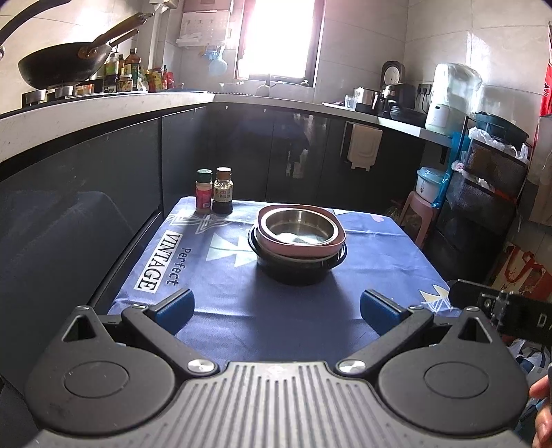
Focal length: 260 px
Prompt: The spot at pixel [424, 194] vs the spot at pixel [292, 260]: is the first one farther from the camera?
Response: Yep.

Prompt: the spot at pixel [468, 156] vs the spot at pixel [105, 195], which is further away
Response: The spot at pixel [468, 156].

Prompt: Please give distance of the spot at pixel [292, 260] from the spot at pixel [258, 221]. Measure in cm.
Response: 8.5 cm.

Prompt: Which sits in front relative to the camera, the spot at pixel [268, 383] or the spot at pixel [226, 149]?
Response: The spot at pixel [268, 383].

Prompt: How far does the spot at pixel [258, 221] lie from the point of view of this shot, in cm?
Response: 41.1 cm.

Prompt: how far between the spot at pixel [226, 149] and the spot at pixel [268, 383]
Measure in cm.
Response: 162.3 cm.

